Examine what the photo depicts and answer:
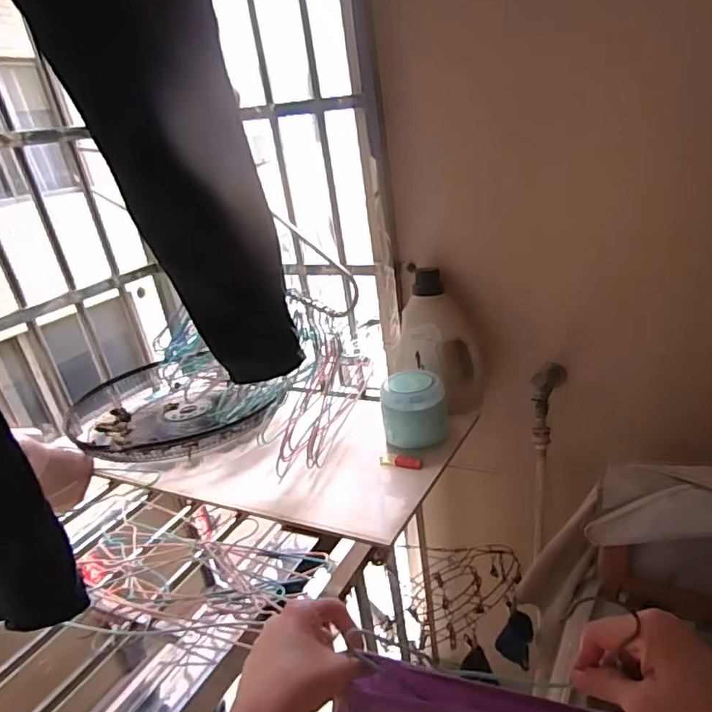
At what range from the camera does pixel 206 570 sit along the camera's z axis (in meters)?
0.826

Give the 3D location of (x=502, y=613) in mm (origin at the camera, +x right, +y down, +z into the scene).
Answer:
(270, 478, 966)

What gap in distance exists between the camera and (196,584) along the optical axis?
811mm

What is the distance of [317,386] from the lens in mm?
1194

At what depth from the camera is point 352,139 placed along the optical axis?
3.671ft

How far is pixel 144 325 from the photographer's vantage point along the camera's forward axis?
1491 mm

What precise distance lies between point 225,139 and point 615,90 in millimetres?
755

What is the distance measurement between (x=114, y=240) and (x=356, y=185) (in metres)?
0.648

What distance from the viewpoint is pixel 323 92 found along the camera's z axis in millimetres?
1088

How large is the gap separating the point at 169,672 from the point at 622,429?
0.965 metres

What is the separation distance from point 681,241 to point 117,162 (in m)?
0.979

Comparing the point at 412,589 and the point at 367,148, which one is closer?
the point at 367,148

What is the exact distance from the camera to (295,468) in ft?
3.343

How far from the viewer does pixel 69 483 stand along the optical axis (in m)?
1.087

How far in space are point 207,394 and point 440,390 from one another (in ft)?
1.601

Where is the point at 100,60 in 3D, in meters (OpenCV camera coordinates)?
(-0.329, -0.381, 0.811)

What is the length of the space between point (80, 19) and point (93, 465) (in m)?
0.761

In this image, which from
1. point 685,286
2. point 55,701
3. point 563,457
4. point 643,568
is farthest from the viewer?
point 563,457

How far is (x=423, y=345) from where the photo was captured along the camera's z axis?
3.654 ft

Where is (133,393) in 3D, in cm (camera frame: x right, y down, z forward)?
(-54.1, 9.9, 143.2)

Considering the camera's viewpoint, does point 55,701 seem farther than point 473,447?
No

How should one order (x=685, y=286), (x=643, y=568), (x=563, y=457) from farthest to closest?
(x=563, y=457)
(x=685, y=286)
(x=643, y=568)

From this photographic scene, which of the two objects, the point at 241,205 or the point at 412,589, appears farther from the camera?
the point at 412,589
